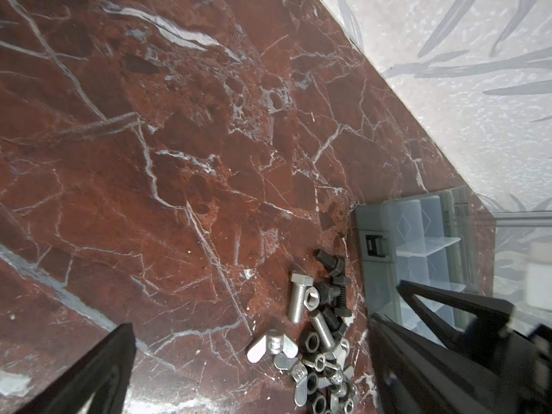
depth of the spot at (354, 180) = 13.9 in
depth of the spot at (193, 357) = 7.9 in
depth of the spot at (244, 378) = 9.0 in
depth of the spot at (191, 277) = 8.0 in
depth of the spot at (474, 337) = 8.6 in
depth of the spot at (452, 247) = 16.6 in
